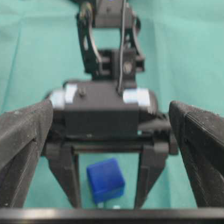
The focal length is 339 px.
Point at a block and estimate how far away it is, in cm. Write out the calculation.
Location: (105, 180)
Endpoints: (100, 161), (111, 198)
Apparent size = sqrt((111 - 100)^2 + (198 - 161)^2) = 39 px
Physical size ≈ 4.6 cm
Depth = focal length * physical size / apparent size = 339 * 4.6 / 39 = 40.0 cm
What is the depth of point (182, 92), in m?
0.53
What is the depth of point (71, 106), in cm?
24.1
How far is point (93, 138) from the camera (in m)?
0.28
